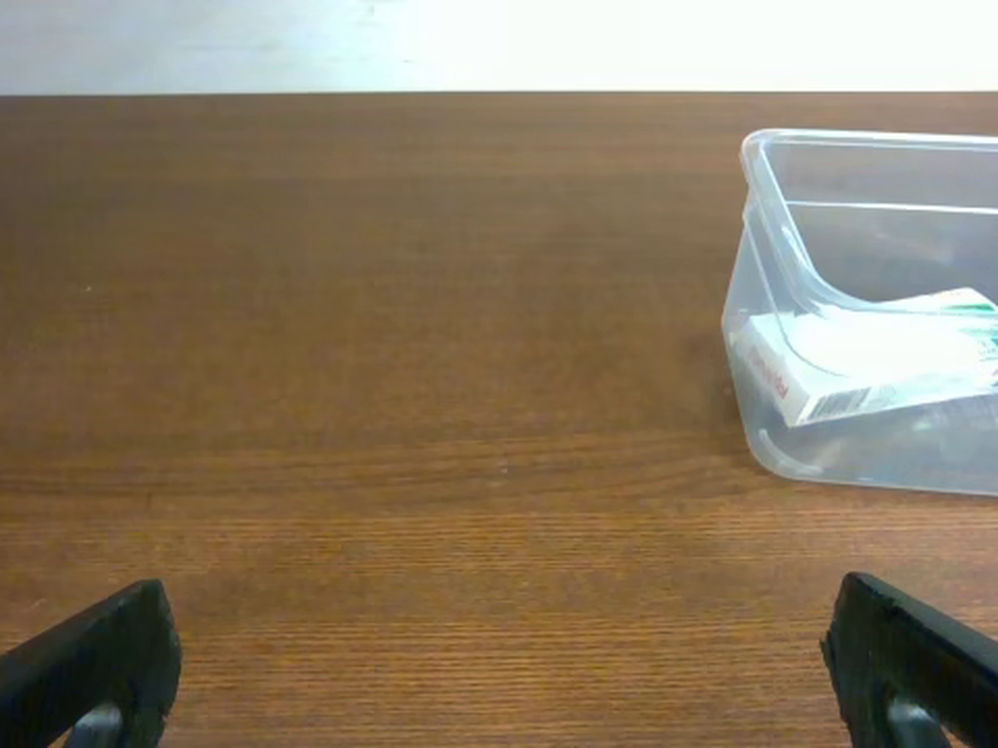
Q: How far apart are the jaw tips and the container @ 888,217? (Unit: inches) A rough figure will do.
A: 12 inches away.
